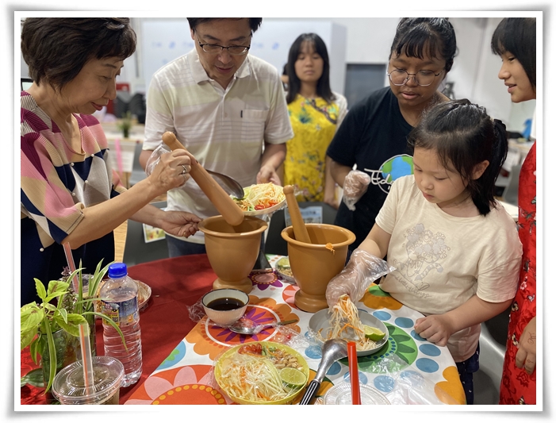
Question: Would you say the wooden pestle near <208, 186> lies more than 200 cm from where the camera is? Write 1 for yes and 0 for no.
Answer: 0

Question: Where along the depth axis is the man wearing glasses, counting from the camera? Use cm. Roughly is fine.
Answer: 159 cm.

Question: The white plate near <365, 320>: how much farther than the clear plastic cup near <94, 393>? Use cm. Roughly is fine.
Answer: 28 cm.

